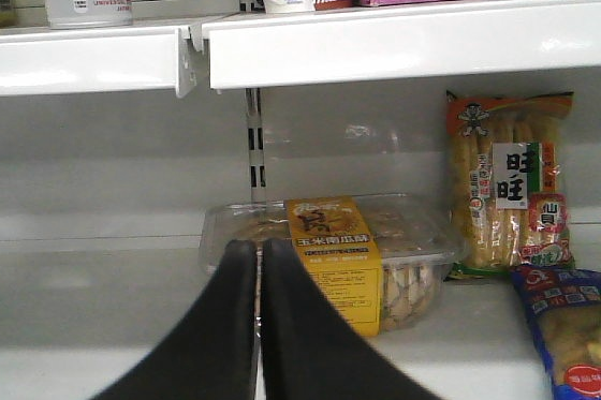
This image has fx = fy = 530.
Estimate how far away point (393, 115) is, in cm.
62.6
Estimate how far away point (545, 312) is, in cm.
46.1
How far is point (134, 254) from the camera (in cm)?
68.5
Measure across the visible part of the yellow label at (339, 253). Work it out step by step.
Actual size ≈ 14.9 cm
Opposite edges: (310, 199), (379, 326)
Size in pixels = √((379 − 310)² + (326 − 199)²) = 145 px
